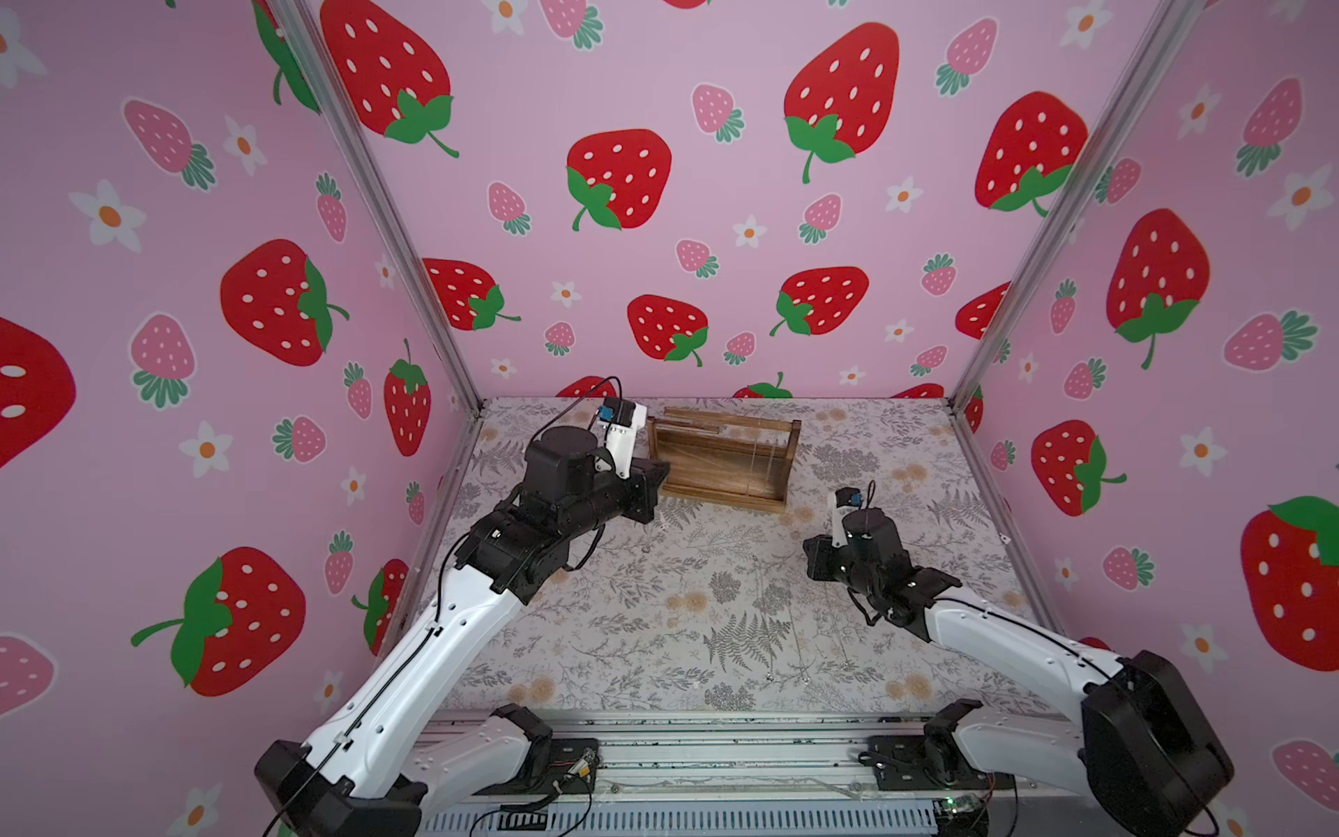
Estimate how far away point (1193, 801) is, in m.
0.41
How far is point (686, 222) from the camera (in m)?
0.95
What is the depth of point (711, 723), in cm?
82.0
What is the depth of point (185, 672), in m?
0.56
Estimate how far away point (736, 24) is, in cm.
73.0
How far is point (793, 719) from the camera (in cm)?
82.0
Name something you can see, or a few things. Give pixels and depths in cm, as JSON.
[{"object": "aluminium base rail", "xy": [664, 775], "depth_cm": 75.3}]
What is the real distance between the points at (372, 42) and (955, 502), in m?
1.27
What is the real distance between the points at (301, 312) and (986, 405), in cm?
132.8
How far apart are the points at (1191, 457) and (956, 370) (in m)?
0.56
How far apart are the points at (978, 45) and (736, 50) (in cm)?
35.2
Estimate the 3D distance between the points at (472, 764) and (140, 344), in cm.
55.1
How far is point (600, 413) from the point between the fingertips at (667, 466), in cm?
15.3
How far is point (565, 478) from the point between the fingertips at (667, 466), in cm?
21.4
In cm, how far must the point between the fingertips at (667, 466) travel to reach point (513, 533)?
25.8
